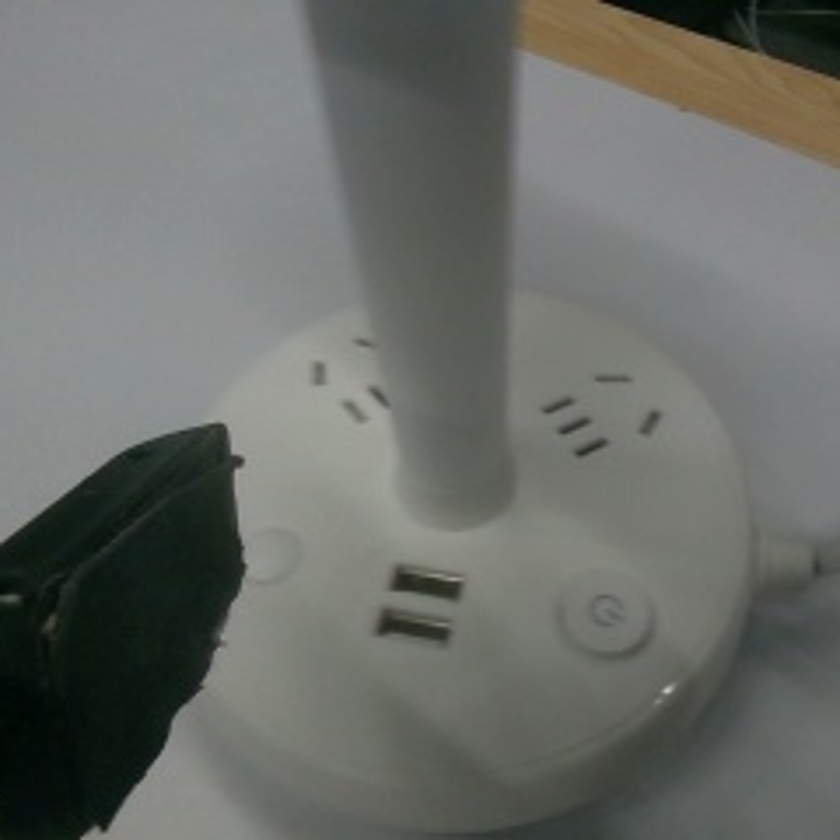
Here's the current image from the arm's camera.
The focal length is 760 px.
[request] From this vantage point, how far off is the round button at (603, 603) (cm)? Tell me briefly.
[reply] From where the picture was taken, the round button at (603, 603) is about 13.4 centimeters away.
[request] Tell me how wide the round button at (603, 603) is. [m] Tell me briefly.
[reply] The real width of the round button at (603, 603) is roughly 0.016 meters.
